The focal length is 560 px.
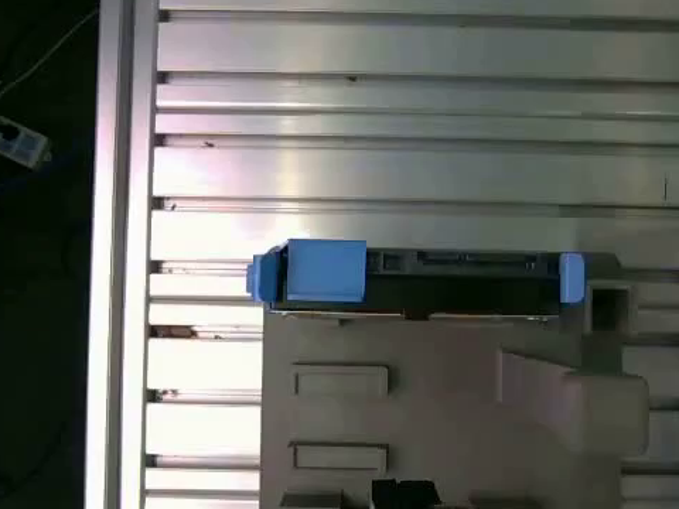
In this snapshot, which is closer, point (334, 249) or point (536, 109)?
point (334, 249)

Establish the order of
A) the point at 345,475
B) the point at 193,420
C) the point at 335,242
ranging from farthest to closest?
1. the point at 193,420
2. the point at 345,475
3. the point at 335,242

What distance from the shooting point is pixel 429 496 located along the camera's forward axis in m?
0.14

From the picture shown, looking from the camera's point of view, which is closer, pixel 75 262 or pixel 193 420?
pixel 193 420

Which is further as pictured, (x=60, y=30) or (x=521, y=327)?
(x=60, y=30)

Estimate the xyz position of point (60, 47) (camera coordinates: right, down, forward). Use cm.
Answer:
(-59.1, -43.7, 123.5)

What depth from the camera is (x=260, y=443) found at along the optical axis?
1.094ft

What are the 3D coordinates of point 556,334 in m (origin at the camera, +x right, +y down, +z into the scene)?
(0.131, 0.048, 0.330)

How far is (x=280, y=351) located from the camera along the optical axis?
0.34 metres

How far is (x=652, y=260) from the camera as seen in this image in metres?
0.34

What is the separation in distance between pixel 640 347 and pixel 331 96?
0.813ft

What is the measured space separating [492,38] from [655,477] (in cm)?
29.2

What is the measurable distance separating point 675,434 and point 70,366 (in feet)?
3.74

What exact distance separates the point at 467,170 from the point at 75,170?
1068 millimetres

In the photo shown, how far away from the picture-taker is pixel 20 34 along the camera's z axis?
4.071ft

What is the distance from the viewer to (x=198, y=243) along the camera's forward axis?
1.164 feet

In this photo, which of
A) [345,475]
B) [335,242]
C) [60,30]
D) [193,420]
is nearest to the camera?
[335,242]

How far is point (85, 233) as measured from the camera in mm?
1190

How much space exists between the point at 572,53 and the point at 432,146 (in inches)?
4.22

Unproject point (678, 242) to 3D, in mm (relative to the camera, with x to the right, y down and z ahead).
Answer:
(212, -8, 342)

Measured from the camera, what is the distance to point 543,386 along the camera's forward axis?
0.775ft

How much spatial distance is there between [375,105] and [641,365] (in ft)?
0.76

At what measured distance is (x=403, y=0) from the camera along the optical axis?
0.36m
